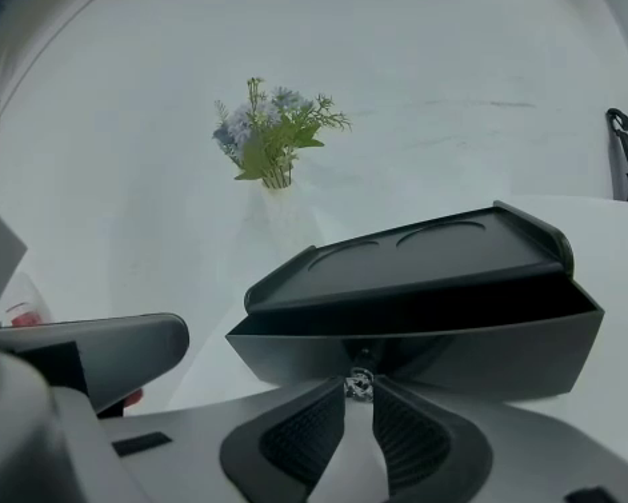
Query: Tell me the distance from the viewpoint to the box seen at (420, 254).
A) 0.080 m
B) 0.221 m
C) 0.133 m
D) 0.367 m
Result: C
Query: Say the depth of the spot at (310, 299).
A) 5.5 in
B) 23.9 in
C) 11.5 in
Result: A
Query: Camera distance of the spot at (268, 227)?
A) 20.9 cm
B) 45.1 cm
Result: B
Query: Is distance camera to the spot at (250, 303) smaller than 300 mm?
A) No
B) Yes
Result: B
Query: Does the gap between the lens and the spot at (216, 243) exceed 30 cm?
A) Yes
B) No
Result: A
